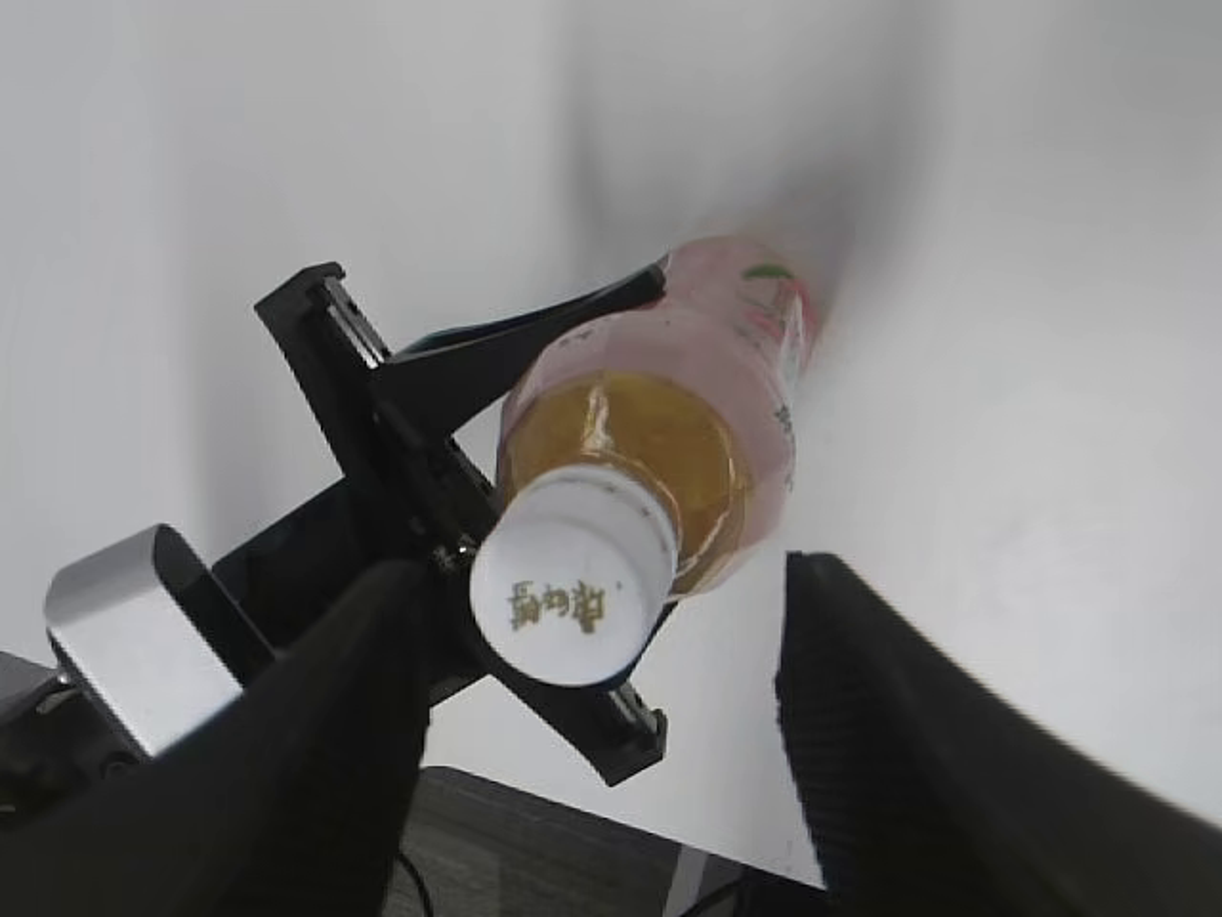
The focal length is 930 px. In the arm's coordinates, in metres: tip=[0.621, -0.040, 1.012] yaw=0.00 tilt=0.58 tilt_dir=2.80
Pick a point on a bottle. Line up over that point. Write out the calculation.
Bottle: at (646, 457)
Going straight down, the gripper lands at: (954, 361)
Gap right in the image ~ -0.020 m
Gap up in the image ~ 0.007 m (measured in the arm's xy plane; from this camera angle, the point appears below the landing spot)
Image right, in the arm's axes = (cos(yaw), sin(yaw)) = (cos(0.00), sin(0.00)) = (1.000, 0.000)
Image up, in the arm's axes = (-sin(yaw), cos(yaw)) = (0.000, 1.000)
Move = gap right * image right + gap up * image up = -0.020 * (1.000, 0.000) + 0.007 * (0.000, 1.000) = (-0.020, 0.007) m
New position = tip + move = (0.621, -0.040) + (-0.020, 0.007) = (0.601, -0.033) m
Length of the move = sqrt((-0.020)**2 + 0.007**2) = 0.021 m
Lined up before the move (within 0.02 m)? 0.021 >= 0.02, so no
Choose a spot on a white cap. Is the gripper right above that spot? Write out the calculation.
White cap: at (575, 568)
Going straight down, the gripper lands at: (954, 361)
Gap right in the image ~ -0.016 m
Gap up in the image ~ -0.003 m
Image right, in the arm's axes = (cos(yaw), sin(yaw)) = (cos(0.00), sin(0.00)) = (1.000, 0.000)
Image up, in the arm's axes = (-sin(yaw), cos(yaw)) = (0.000, 1.000)
Move = gap right * image right + gap up * image up = -0.016 * (1.000, 0.000) + (-0.003) * (0.000, 1.000) = (-0.016, -0.003) m
New position = tip + move = (0.621, -0.040) + (-0.016, -0.003) = (0.605, -0.043) m
Length of the move = sqrt((-0.016)**2 + (-0.003)**2) = 0.016 m
Lined up (within 0.02 m)? 0.016 < 0.02, so yes
